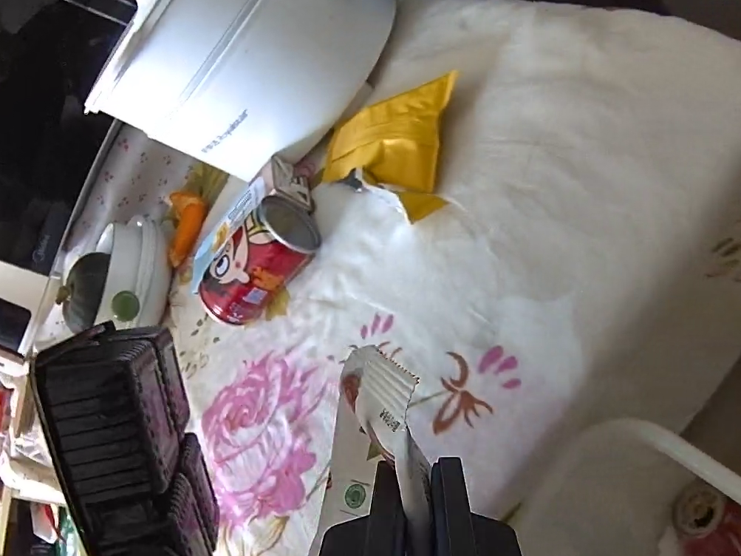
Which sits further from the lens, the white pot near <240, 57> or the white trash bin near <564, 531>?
the white pot
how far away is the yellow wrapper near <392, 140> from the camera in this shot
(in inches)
11.6 inches
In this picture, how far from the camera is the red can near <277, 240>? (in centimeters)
32.3 centimeters
